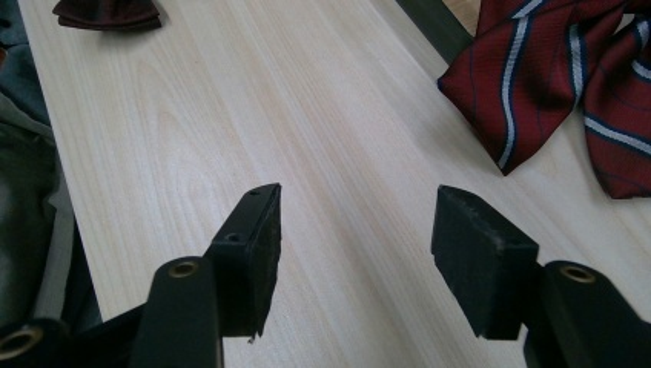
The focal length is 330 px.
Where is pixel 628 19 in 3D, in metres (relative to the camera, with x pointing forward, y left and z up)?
(0.156, -0.142, 0.077)

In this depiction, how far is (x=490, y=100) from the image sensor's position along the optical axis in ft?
0.499

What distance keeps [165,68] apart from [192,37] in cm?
2.7

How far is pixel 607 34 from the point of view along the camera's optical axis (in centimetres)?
15.0

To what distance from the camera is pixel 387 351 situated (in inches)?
6.01

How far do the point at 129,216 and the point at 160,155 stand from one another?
0.127ft

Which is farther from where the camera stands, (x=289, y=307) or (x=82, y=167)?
(x=82, y=167)

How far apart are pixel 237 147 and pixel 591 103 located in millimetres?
182

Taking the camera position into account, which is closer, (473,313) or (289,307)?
(473,313)

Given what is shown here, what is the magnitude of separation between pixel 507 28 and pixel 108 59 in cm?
23.8

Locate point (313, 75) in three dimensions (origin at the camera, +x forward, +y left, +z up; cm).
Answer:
(19.6, 0.6, 6.3)

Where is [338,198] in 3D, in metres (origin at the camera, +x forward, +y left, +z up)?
(0.175, -0.007, -0.008)

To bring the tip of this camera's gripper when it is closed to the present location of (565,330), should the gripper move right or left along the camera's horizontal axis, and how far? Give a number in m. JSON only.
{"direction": "right", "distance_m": 0.031}

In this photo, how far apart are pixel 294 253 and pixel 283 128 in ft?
0.232

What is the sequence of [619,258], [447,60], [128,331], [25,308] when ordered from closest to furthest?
[128,331] < [619,258] < [447,60] < [25,308]

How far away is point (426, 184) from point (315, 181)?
0.188 feet

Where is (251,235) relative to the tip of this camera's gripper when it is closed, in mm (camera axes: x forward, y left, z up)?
(-37, 25, -5)

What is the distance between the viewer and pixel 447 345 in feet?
0.492

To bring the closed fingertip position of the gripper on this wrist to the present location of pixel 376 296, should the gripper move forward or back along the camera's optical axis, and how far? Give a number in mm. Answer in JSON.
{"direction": "forward", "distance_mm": 47}

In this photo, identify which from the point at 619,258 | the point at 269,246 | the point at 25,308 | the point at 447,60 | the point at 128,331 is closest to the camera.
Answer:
the point at 128,331

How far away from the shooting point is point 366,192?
0.174m

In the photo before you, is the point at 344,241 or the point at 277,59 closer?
the point at 344,241

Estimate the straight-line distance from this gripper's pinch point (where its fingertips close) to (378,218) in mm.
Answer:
61

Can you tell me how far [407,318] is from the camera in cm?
15.5

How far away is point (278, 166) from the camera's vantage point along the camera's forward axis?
184 mm

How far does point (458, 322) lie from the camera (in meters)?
0.152

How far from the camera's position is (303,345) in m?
0.158
